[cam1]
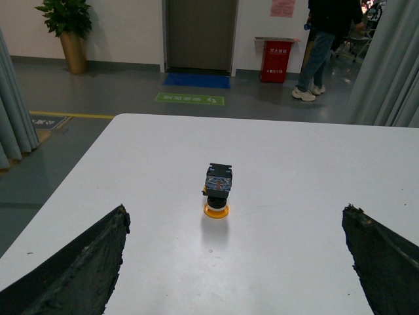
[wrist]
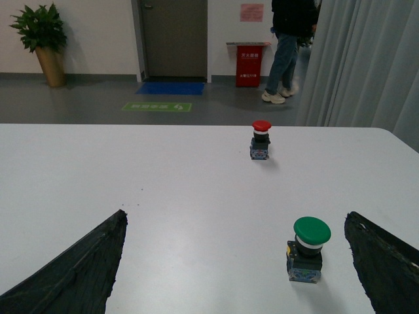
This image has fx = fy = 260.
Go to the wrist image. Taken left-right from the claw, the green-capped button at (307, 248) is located 9.4 cm to the right.
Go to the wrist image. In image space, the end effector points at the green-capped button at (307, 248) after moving down.
